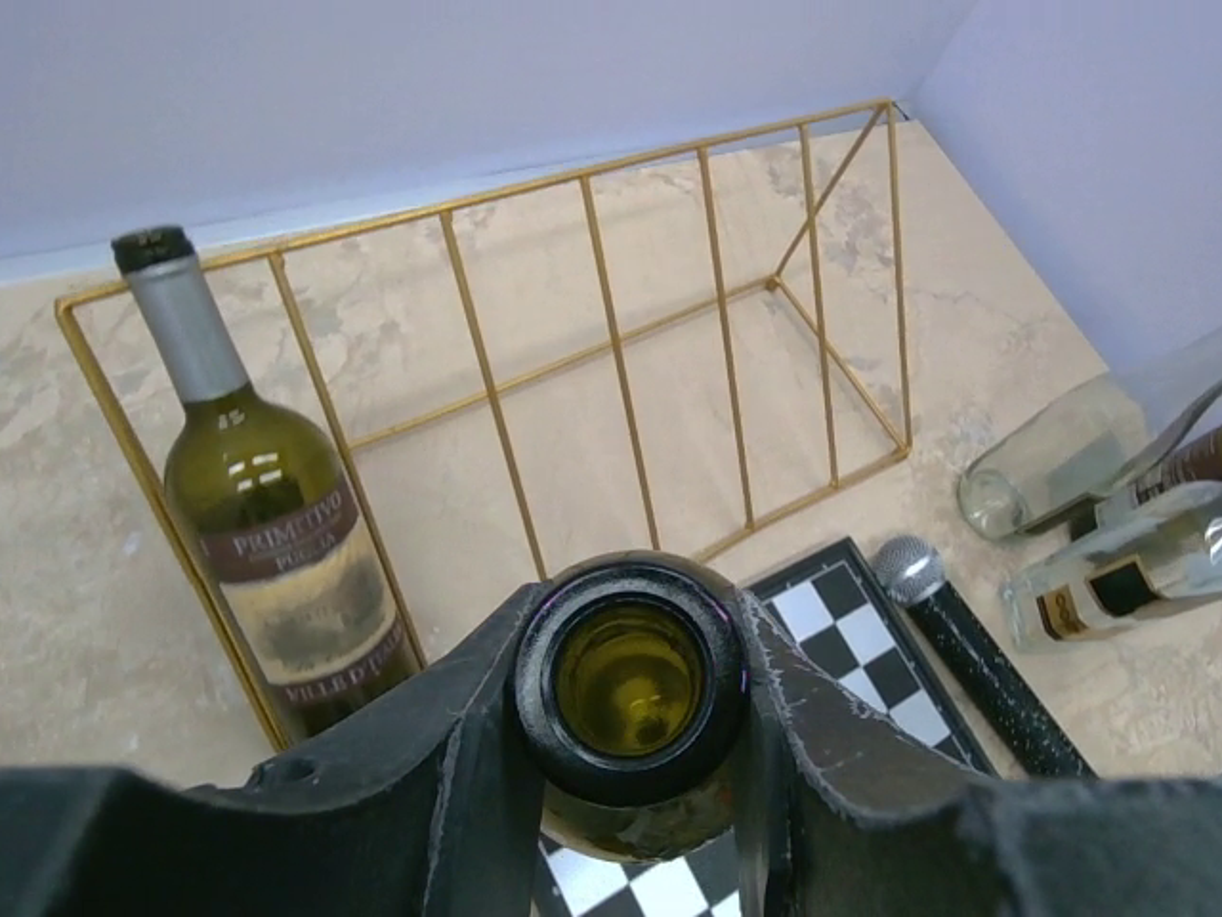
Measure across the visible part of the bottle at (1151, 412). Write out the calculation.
Physical size ~ 6.0 cm
Opposite edges: (1125, 372), (1173, 446)
Apparent size = sqrt((1173 - 1125)**2 + (446 - 372)**2) = 88 px
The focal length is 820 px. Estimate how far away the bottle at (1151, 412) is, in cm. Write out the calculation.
Distance = focal length * physical size / apparent size = 820 * 6.0 / 88 = 55.9 cm
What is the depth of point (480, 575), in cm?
54.4
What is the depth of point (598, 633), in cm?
11.9
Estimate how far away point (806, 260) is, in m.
0.779
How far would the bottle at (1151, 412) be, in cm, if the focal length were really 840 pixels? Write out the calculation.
Distance = focal length * physical size / apparent size = 840 * 6.0 / 88 = 57.3 cm
